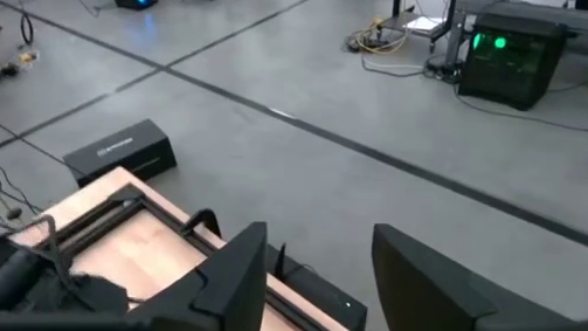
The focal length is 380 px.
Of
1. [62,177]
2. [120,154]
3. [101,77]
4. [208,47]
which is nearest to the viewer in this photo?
[120,154]

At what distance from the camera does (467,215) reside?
188.3cm

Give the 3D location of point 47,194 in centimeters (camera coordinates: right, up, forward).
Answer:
(-144.3, -17.1, 215.4)

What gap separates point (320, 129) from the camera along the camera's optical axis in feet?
8.280

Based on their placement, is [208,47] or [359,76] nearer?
[359,76]

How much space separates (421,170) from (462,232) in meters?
0.466

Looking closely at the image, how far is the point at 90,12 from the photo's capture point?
184.33 inches

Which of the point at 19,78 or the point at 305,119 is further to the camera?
the point at 19,78

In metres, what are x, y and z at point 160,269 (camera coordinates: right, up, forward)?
(-0.251, -0.195, 0.698)

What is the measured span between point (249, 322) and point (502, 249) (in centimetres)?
192.3

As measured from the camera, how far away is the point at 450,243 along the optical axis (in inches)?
69.29

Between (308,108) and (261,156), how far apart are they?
0.612 m

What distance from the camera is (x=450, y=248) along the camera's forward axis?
1737 millimetres

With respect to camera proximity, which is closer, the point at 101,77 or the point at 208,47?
the point at 101,77

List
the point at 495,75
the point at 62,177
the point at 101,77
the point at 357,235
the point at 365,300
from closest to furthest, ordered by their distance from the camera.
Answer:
the point at 365,300, the point at 357,235, the point at 62,177, the point at 495,75, the point at 101,77

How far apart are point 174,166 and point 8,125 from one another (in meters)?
1.508

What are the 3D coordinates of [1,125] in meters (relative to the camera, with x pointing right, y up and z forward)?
(-2.201, 0.300, 2.768)

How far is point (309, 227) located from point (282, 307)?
127.4cm

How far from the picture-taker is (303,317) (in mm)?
599

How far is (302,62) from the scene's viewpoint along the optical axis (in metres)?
3.301

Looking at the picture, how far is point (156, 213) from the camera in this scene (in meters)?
0.797

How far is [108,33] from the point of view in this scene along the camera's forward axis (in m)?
4.093

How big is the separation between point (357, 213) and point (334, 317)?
0.948 metres
